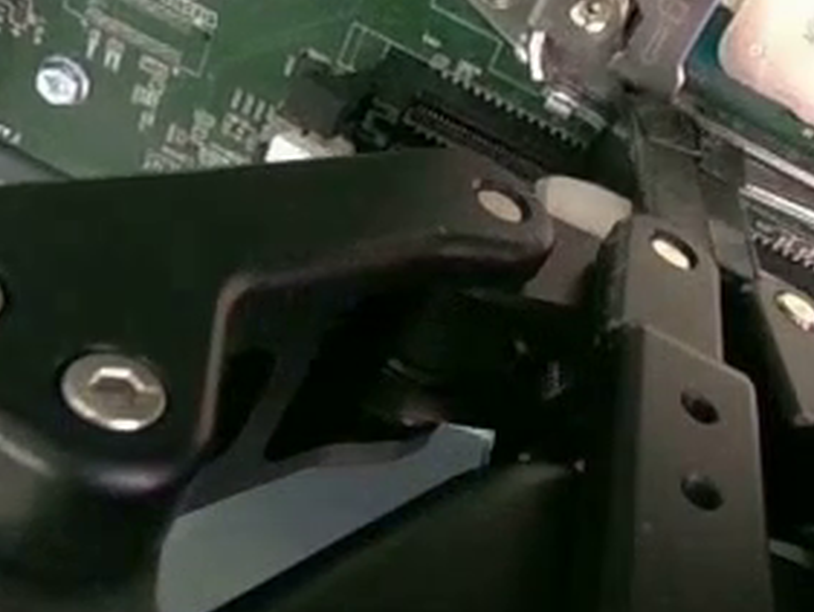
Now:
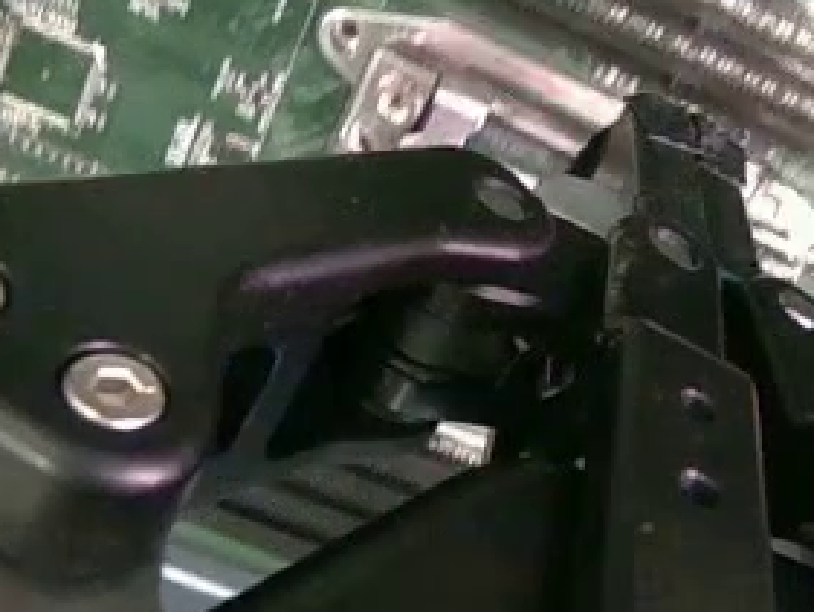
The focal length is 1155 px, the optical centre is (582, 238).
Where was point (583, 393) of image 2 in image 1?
on the gripper
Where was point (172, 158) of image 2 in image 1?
out of view
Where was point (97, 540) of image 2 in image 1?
on the gripper
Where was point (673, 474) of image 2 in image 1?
on the gripper
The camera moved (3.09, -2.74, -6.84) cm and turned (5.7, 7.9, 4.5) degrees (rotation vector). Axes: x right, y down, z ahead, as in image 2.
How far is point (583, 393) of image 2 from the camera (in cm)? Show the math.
Same point in image 1: it moves with the camera, so can't triangulate
Depth by eye ≈ 9.8 cm
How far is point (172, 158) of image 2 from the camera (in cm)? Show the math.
Same point in image 1: out of view, so can't triangulate
Depth by eye ≈ 20.8 cm
